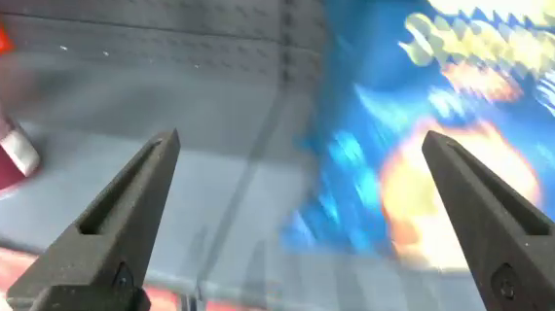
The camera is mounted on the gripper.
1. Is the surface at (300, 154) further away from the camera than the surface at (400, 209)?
Yes.
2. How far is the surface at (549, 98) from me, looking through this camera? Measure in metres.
0.189
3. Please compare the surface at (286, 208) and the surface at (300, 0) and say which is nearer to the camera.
surface at (286, 208)
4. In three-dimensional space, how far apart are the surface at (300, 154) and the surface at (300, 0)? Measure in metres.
0.193
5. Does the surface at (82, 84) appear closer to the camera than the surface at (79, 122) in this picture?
No.
